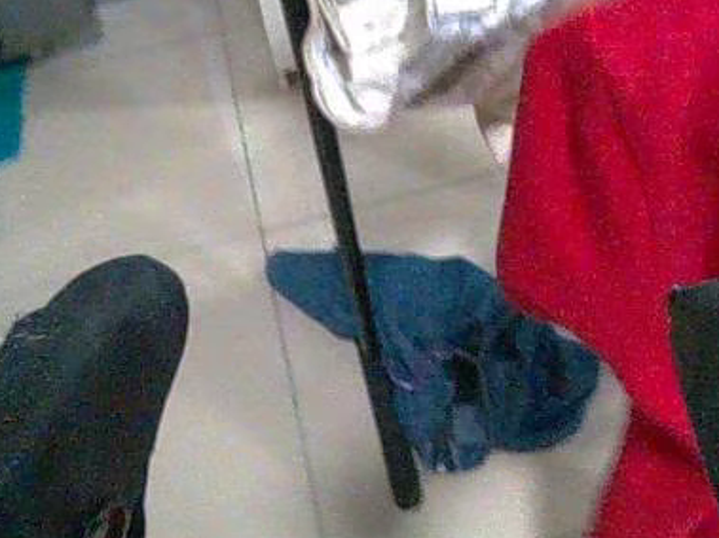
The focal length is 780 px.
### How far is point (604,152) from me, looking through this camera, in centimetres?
The depth is 29.8 centimetres.

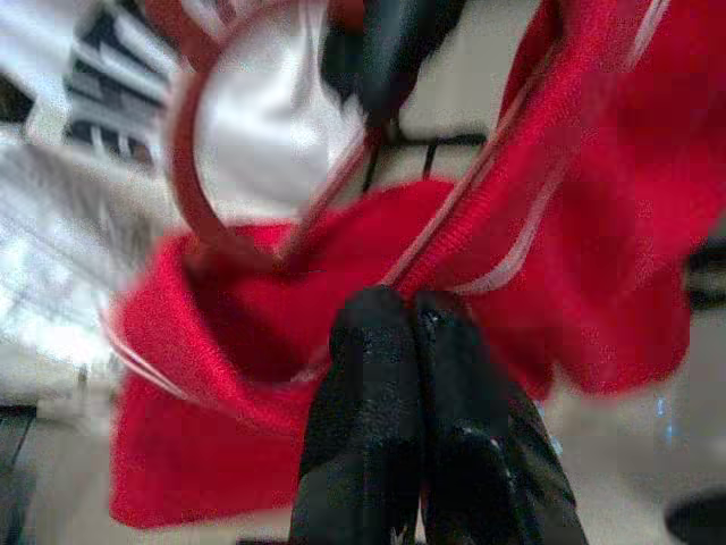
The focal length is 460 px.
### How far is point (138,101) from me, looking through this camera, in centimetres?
The depth is 55.3 centimetres.

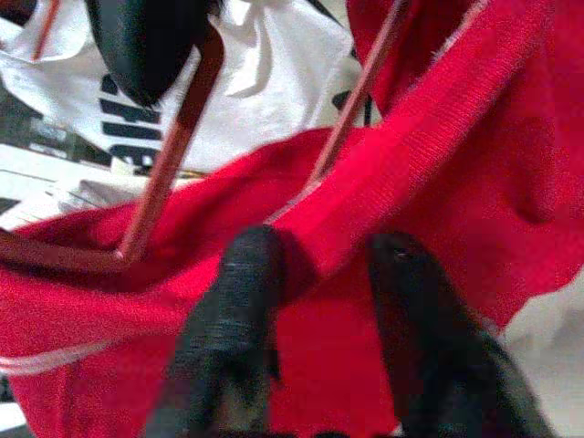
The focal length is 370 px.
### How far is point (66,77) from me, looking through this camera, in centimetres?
The depth is 46.9 centimetres.

